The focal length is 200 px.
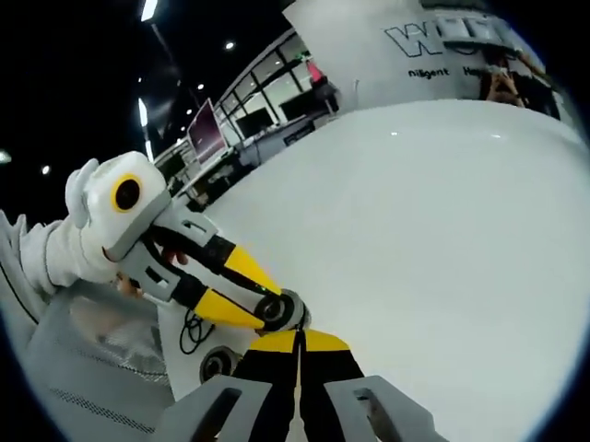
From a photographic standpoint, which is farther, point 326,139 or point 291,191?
point 326,139

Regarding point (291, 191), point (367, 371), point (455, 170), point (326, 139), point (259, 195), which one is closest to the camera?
point (367, 371)

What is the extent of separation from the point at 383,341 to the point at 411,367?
1.03 inches

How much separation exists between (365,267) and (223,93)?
5171 millimetres

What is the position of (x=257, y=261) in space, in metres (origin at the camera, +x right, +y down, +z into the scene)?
(-0.047, 0.033, 0.224)

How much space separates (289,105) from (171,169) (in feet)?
8.17

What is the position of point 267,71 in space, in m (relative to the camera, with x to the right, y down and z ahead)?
(-0.584, -3.207, 2.812)

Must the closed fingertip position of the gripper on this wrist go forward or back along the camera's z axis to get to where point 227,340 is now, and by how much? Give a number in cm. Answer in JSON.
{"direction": "forward", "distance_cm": 2.6}

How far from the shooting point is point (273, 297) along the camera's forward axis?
0.14m

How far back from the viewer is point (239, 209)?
405 millimetres

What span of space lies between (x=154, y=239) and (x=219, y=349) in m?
0.12

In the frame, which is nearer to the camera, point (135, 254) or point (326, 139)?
point (135, 254)

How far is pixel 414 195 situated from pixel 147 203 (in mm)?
255

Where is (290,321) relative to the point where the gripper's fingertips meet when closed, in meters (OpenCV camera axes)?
(-0.008, -0.003, -0.005)

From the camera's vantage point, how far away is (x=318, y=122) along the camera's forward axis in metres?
2.06

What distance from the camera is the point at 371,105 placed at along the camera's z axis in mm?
1655

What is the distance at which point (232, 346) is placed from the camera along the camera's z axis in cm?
14.3

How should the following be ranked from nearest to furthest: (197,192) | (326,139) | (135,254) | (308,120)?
(135,254)
(326,139)
(308,120)
(197,192)

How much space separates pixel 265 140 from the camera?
80.22 inches

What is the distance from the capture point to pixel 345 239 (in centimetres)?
18.4

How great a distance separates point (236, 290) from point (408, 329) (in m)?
0.17

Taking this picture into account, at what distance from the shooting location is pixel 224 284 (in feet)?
0.72

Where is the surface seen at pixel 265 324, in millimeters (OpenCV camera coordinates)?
(-22, 64, 126)

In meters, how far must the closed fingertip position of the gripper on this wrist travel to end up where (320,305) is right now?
0.02

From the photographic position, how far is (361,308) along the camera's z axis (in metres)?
0.12

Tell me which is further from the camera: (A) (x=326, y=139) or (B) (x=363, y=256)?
(A) (x=326, y=139)

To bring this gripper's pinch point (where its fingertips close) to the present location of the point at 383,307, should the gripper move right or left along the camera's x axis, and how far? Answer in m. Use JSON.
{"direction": "right", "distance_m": 0.054}
